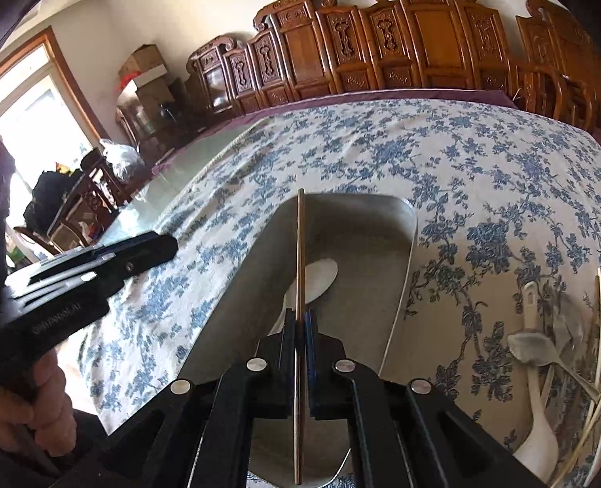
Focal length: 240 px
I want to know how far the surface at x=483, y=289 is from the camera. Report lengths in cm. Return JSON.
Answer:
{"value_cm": 15.5}
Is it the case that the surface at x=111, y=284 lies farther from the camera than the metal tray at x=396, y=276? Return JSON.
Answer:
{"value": false}
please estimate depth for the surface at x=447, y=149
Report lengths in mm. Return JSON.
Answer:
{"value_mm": 292}
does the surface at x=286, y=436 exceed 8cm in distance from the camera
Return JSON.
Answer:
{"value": true}
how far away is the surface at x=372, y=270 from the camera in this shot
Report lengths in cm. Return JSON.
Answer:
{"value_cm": 20.4}
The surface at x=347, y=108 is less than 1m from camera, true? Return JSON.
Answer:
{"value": true}
